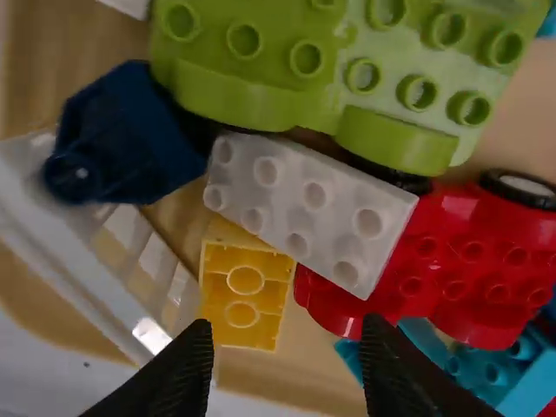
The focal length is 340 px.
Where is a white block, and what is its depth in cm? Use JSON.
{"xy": [304, 204], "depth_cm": 10.0}
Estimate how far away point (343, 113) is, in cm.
9.5
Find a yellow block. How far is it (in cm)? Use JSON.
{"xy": [244, 296], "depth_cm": 12.5}
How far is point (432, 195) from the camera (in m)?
0.10
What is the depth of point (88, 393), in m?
0.19
